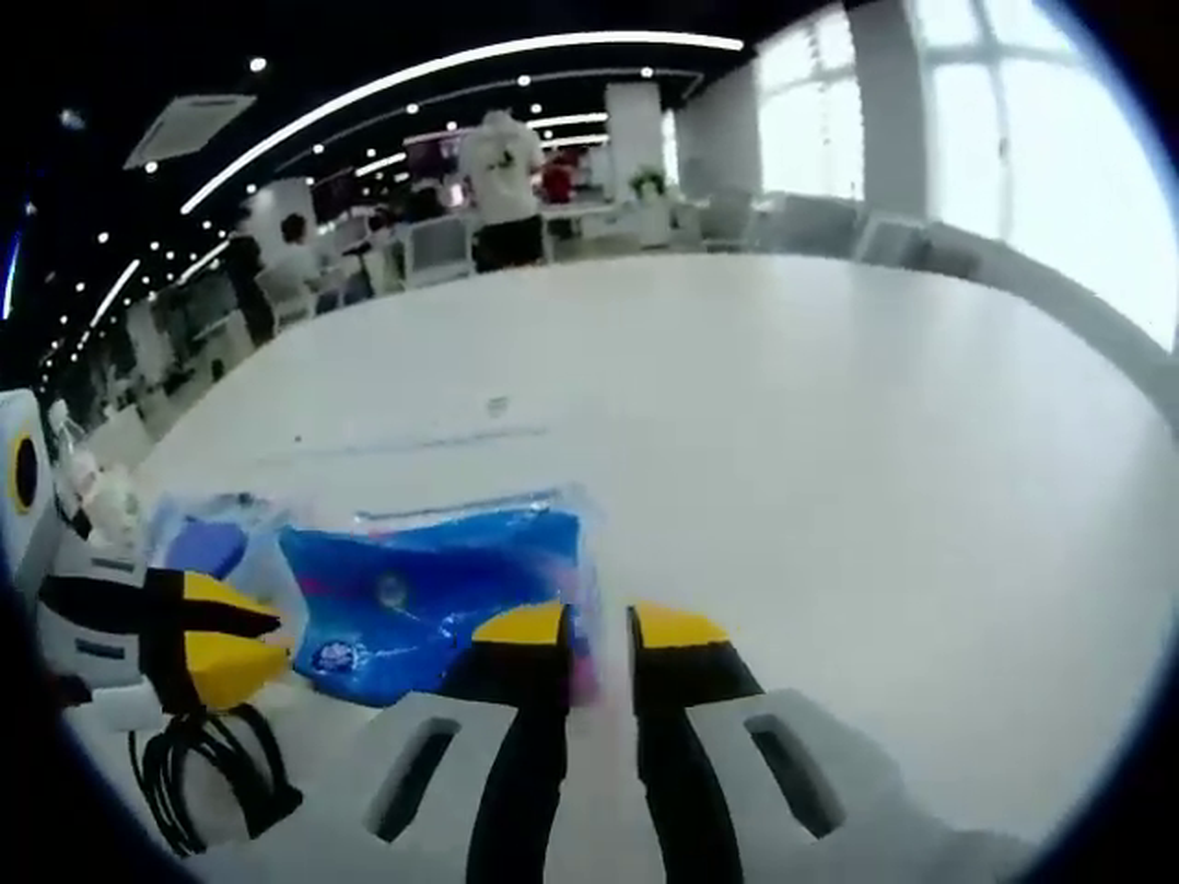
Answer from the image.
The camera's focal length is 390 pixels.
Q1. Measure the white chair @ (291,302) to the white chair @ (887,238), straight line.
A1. ~317.9 centimetres

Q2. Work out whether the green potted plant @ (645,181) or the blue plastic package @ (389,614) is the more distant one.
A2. My answer is the green potted plant.

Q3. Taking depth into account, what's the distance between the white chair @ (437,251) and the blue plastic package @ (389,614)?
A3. They're about 227.4 centimetres apart.

